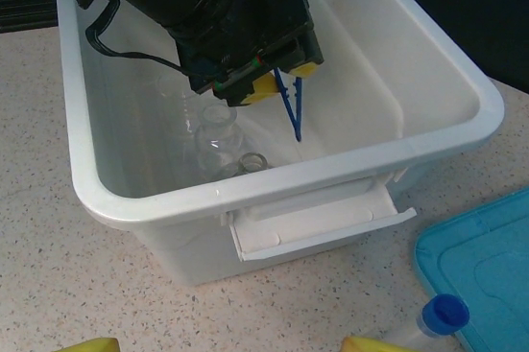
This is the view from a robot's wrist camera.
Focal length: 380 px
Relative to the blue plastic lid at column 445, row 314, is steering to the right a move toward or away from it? Toward.
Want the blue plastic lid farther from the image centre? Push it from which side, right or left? Left.
